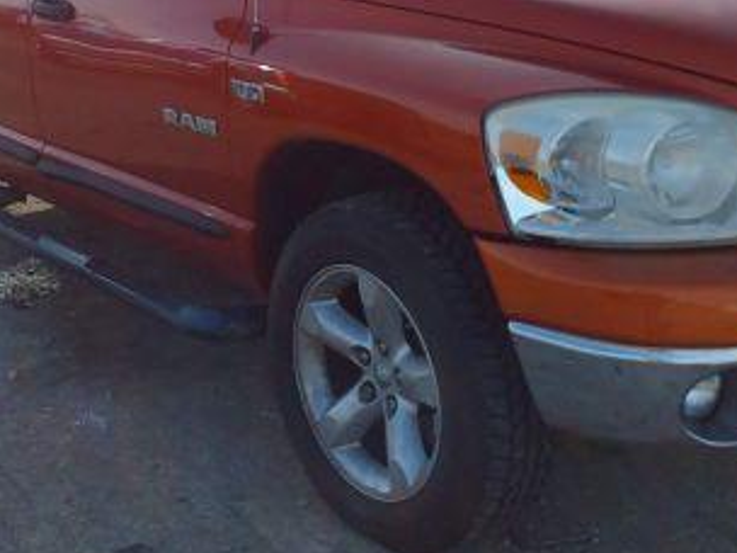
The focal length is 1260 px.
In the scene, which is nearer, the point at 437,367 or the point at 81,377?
the point at 437,367

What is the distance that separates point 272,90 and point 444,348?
0.79m

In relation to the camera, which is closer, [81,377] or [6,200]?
[81,377]

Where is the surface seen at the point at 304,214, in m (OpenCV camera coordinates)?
(-0.17, -0.16, 3.34)

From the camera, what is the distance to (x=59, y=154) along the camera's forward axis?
13.5 ft

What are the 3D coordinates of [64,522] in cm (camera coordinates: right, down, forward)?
(-79, 64, 335)

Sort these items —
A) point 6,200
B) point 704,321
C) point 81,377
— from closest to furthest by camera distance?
point 704,321
point 81,377
point 6,200

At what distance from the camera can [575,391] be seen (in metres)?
2.47

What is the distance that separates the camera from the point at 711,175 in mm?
2380

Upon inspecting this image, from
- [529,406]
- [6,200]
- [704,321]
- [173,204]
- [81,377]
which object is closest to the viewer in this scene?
[704,321]

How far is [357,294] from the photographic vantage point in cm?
311

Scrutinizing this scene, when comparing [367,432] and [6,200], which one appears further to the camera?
[6,200]

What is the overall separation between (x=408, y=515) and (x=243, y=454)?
2.80 feet

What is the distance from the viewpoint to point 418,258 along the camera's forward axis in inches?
107

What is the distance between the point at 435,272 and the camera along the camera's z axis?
270 centimetres

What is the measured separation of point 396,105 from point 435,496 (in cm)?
88

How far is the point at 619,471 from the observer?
3.47m

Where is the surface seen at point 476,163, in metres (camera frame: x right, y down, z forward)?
(0.22, -0.23, 2.52)

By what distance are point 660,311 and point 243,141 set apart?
4.18ft

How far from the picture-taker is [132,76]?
357 cm

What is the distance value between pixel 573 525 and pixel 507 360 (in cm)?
73

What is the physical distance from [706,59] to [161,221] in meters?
1.82

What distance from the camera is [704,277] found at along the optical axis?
235 centimetres
